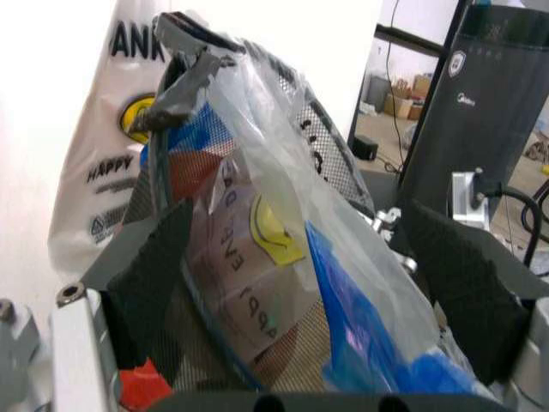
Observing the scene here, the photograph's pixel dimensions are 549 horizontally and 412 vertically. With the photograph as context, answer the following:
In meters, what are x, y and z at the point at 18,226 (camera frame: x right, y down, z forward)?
(-0.350, 0.020, 0.377)

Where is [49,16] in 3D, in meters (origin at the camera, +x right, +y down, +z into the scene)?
(-0.263, -0.167, 0.323)

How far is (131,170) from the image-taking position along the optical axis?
0.438 metres

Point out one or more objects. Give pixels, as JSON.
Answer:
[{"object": "mesh bin", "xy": [334, 164]}]

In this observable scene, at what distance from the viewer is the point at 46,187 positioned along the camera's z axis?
0.380 m

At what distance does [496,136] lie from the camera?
616 millimetres

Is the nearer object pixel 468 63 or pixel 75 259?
pixel 75 259

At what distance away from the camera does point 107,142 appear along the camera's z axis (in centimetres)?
39.6

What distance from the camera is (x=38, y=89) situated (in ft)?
1.112

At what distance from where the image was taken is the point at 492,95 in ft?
1.987

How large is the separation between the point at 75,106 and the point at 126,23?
0.107 metres

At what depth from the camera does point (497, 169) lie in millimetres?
636

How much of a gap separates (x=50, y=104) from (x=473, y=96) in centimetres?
79.0

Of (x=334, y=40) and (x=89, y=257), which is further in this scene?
(x=334, y=40)

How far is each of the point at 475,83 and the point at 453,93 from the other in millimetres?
44

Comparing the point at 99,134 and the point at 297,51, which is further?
the point at 297,51

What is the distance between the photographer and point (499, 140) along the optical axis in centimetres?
61.7

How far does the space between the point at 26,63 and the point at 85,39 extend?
0.219 feet
